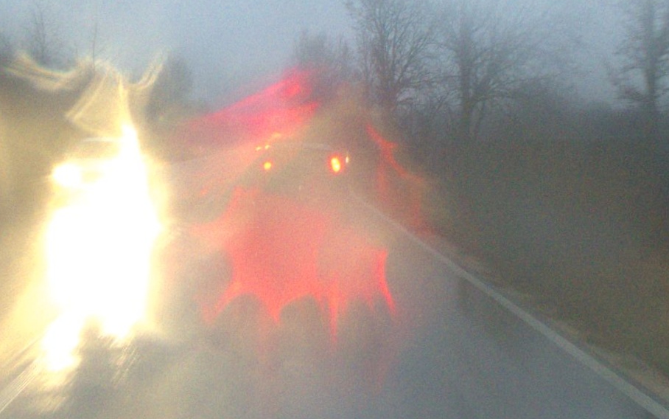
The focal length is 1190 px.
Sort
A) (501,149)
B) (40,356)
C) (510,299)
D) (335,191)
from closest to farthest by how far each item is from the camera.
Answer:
1. (40,356)
2. (510,299)
3. (335,191)
4. (501,149)

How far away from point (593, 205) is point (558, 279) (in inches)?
363

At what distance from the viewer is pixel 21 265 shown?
14014mm

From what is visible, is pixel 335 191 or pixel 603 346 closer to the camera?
pixel 603 346

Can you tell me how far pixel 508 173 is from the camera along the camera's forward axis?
3276 cm

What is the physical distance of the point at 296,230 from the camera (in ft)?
63.0

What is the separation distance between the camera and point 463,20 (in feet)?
113

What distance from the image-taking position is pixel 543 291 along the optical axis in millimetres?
12386

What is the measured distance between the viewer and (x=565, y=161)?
95.6 feet

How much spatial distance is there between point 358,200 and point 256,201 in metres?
1.66

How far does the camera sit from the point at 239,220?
19380 millimetres

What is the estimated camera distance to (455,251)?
17.4 m

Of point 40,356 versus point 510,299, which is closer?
point 40,356

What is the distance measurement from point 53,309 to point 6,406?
4.06 metres

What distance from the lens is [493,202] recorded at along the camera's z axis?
3436cm

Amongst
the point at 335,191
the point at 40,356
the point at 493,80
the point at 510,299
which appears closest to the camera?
the point at 40,356

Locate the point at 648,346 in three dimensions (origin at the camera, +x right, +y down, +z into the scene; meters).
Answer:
(2.46, 1.02, 9.47)

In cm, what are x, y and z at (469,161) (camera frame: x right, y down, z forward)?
(395, -134, 3494)

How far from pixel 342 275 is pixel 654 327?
950 centimetres

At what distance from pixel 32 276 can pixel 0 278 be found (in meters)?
0.36

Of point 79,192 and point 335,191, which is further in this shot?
point 79,192

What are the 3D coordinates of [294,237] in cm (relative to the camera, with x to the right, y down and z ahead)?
(-65, 43, 1922)

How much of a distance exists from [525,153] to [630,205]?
11542 millimetres
